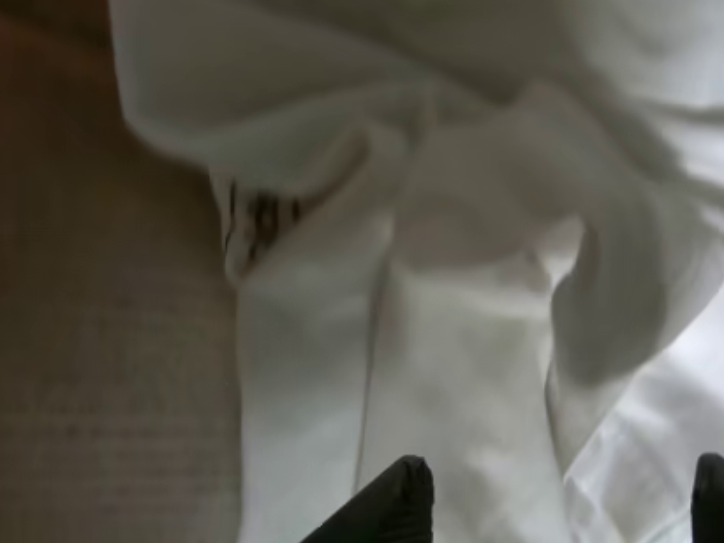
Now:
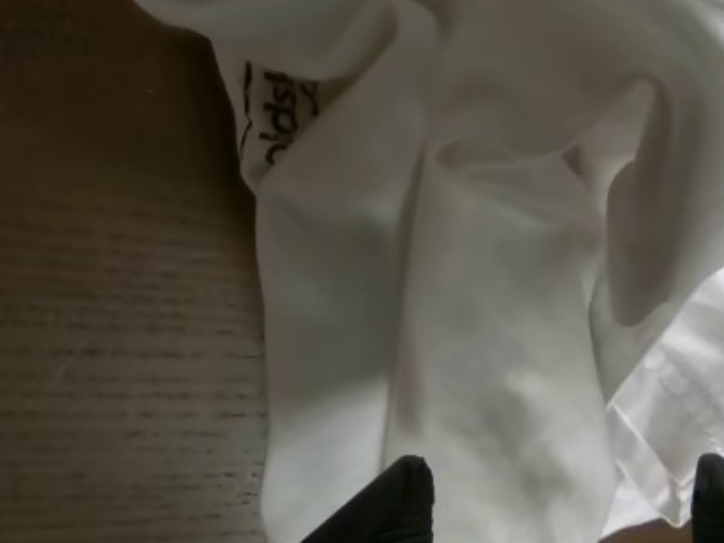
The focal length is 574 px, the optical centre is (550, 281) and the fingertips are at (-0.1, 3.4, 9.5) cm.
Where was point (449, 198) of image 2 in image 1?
[412, 295]
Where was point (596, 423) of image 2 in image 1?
[552, 495]
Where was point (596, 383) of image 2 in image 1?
[552, 457]
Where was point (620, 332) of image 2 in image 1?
[581, 404]
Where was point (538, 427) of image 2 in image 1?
[497, 501]
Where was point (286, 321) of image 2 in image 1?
[261, 400]
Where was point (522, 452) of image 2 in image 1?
[481, 526]
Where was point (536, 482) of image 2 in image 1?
out of view
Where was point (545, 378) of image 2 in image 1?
[504, 454]
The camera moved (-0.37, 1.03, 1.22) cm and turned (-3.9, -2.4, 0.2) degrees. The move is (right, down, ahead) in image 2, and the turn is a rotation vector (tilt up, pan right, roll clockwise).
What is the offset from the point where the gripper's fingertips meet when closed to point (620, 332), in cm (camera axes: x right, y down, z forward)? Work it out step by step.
In image 1: (581, 404)
Lens distortion: small
With the camera's turn undone = (581, 404) rotated by (3.9, 2.4, -0.2) degrees = (605, 364)
Shift in y = 364 - 332 = 32 px
Pixels from centre = 364 - 281 = 83 px
Depth = (focal length × move down - pixels from centre × move ahead) / shift = (574 × 1.03 - 83 × 1.22) / 32 = (591.22 - 101.26) / 32 = 489.96 / 32 = 15.3 cm
Right of the camera = (x - centre x) × depth / focal length = (620 - 550) × 15.3 / 574 = 1.9 cm
Down from the camera = (y - centre y) × depth / focal length = (332 - 281) × 15.3 / 574 = 1.4 cm
From the fingertips = (right, down, depth) - fingertips = (1.9, 1.4, 15.3) - (-0.1, 3.4, 9.5) = (2.0, -2.0, 5.8) cm
Between the fingers? no
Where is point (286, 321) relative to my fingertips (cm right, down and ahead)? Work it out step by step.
In image 1: (261, 400)
Lens distortion: small
With the camera's turn undone = (261, 400) rotated by (3.9, 2.4, -0.2) degrees = (294, 359)
Shift in y = 359 - 321 = 38 px
Pixels from centre = 359 - 281 = 78 px
Depth = (focal length × move down - pixels from centre × move ahead) / shift = (574 × 1.03 - 78 × 1.22) / 38 = (591.22 - 95.16) / 38 = 496.06 / 38 = 13.1 cm
Right of the camera = (x - centre x) × depth / focal length = (286 - 550) × 13.1 / 574 = -6.0 cm
Down from the camera = (y - centre y) × depth / focal length = (321 - 281) × 13.1 / 574 = 0.9 cm
From the fingertips = (right, down, depth) - fingertips = (-6.0, 0.9, 13.1) - (-0.1, 3.4, 9.5) = (-5.9, -2.5, 3.6) cm
Between the fingers? no
